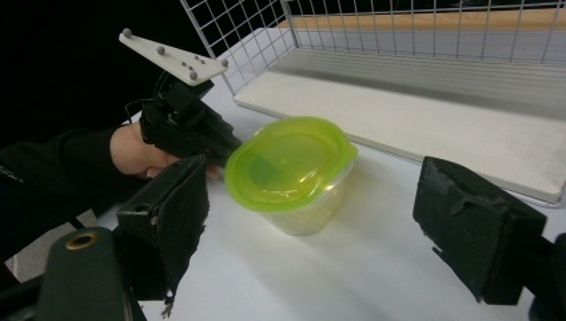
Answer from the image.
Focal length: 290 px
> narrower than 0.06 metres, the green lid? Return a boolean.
false
